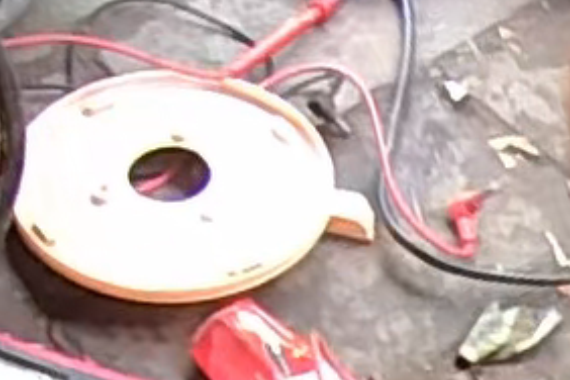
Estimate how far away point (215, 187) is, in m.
0.579
